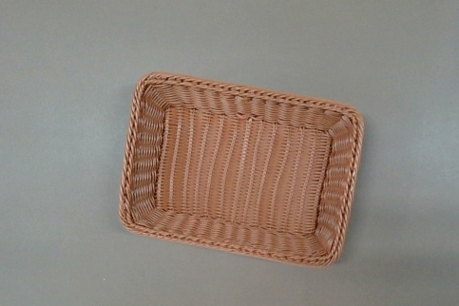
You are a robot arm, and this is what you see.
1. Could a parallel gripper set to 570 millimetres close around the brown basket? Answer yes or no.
yes
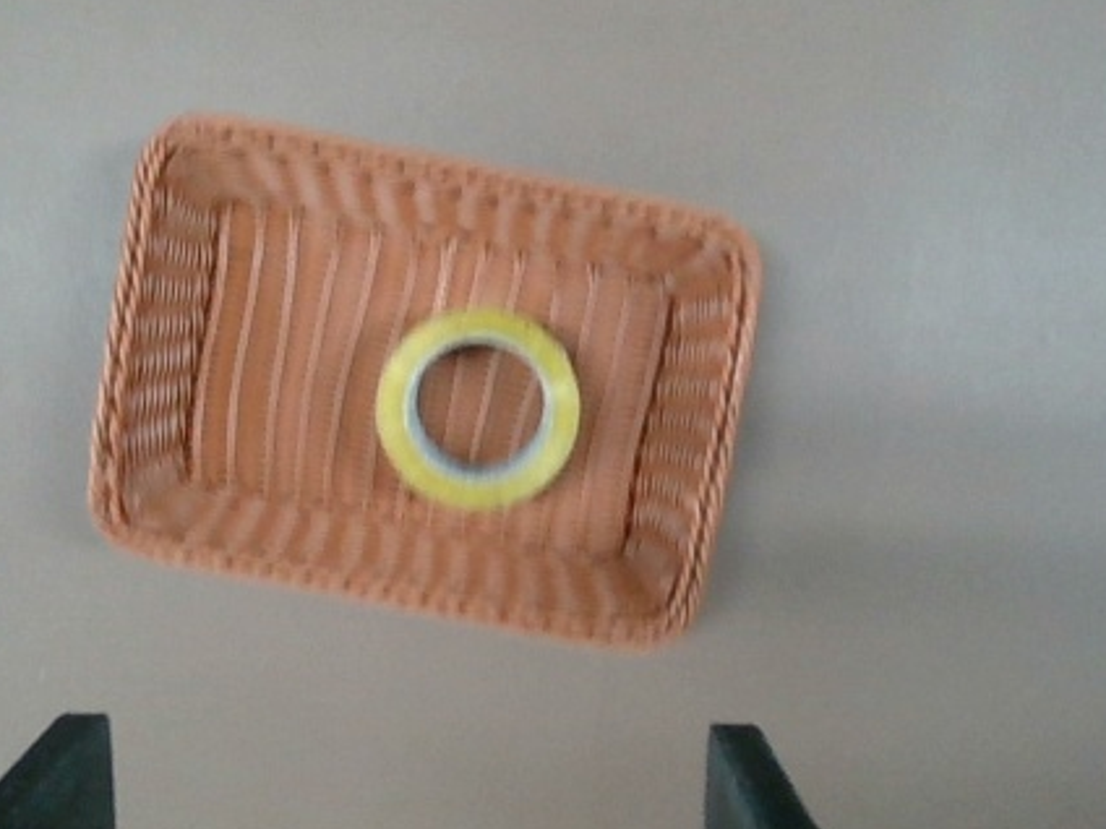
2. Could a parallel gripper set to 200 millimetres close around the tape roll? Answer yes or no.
yes
